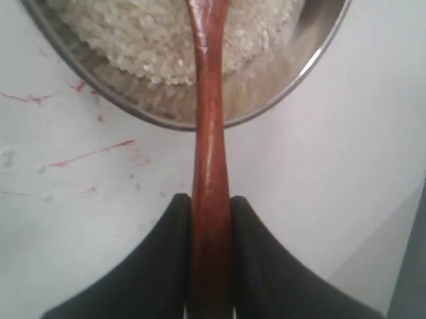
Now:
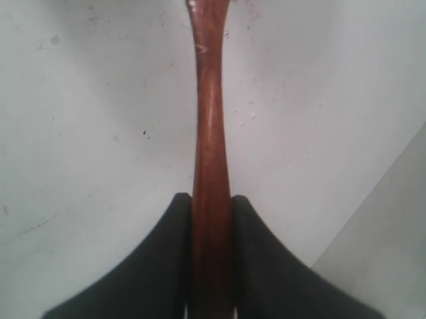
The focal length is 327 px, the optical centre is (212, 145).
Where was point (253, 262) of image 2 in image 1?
on the gripper
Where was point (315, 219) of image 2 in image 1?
out of view
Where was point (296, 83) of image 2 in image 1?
hidden
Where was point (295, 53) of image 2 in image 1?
hidden
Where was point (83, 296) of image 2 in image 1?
on the gripper
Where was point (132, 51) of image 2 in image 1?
out of view
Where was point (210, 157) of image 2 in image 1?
moved
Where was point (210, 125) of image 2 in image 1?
moved
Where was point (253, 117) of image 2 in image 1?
hidden
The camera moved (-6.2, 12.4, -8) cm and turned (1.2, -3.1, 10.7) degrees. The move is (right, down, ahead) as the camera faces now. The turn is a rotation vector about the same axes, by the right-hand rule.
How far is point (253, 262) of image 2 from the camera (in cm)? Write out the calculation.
Match in image 1: it moves with the camera, so can't triangulate
Depth ≈ 7.7 cm
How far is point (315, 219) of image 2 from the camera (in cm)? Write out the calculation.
Match in image 1: out of view, so can't triangulate
Depth ≈ 44.7 cm
